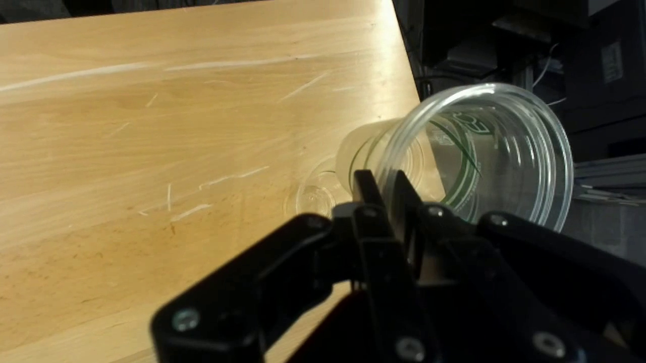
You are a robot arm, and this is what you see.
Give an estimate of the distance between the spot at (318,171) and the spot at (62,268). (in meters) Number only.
0.271
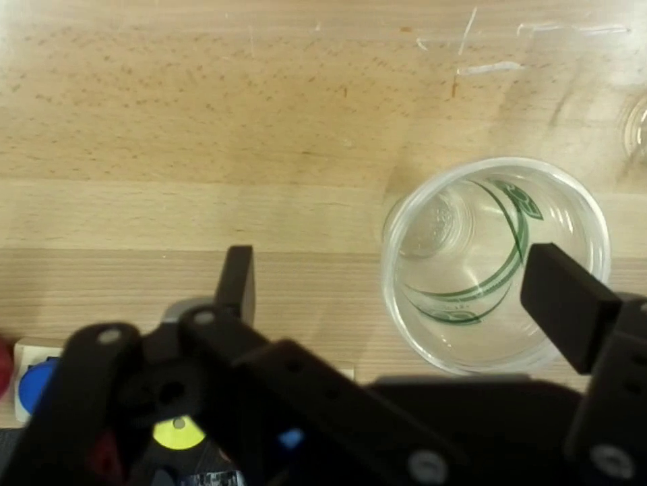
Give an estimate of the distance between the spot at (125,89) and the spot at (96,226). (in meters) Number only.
0.085
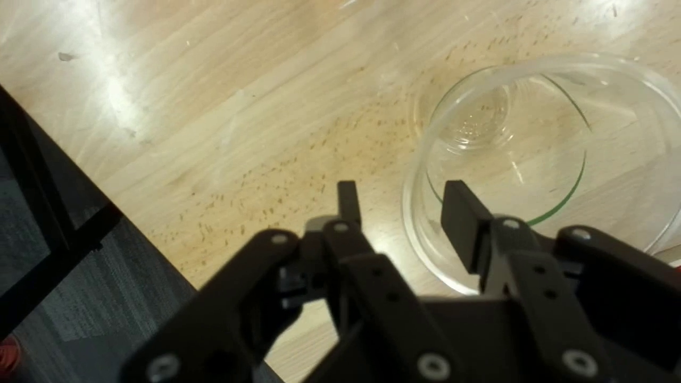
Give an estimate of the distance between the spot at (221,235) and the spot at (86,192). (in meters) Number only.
1.183
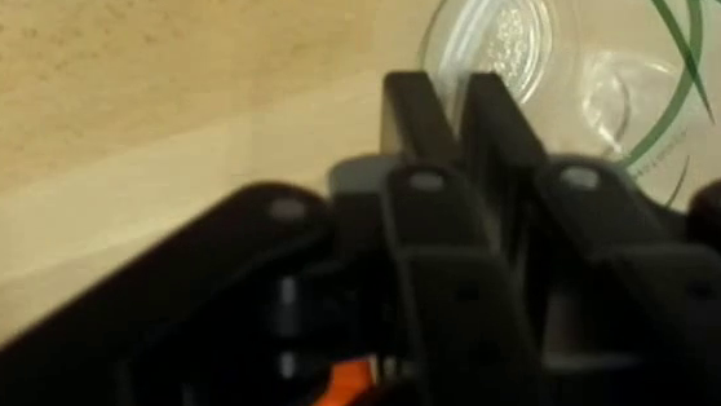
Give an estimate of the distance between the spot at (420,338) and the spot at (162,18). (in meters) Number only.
0.330
